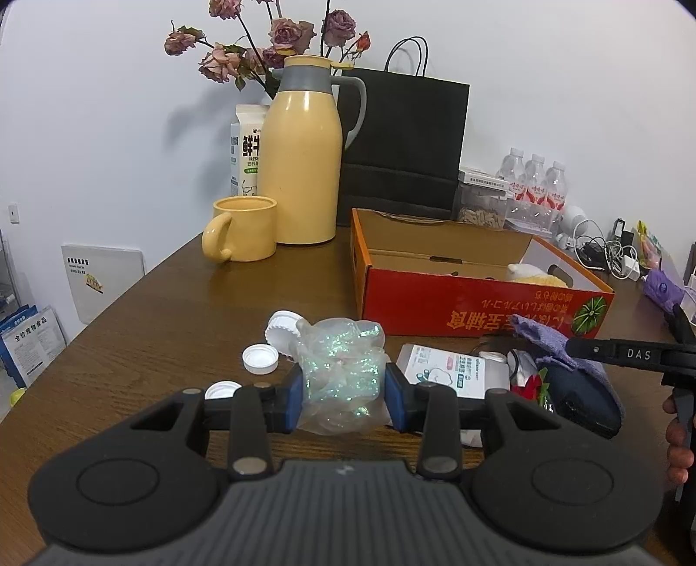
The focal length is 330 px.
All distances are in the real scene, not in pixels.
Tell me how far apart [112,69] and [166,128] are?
312 mm

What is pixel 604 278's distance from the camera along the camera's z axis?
0.59 metres

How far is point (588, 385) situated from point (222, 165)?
815mm

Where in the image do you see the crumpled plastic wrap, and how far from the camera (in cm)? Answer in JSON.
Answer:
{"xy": [343, 370], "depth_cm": 13.9}

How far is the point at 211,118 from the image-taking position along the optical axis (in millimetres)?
664

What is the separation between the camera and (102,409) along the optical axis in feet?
0.61

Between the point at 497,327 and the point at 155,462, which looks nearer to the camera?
the point at 155,462

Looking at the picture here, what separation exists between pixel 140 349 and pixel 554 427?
30.9 cm

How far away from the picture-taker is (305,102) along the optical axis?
0.43 metres

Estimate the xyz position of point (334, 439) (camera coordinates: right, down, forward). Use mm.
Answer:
(-8, 100, 202)

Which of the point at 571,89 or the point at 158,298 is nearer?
the point at 158,298

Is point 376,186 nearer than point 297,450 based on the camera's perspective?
No

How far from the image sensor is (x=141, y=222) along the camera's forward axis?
79.3cm

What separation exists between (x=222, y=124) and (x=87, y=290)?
0.79 metres

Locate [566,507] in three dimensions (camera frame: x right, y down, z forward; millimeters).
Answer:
(40, 39, 39)

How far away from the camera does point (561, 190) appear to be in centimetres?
64.6

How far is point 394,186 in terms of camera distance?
61.3 centimetres

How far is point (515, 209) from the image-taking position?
670 mm
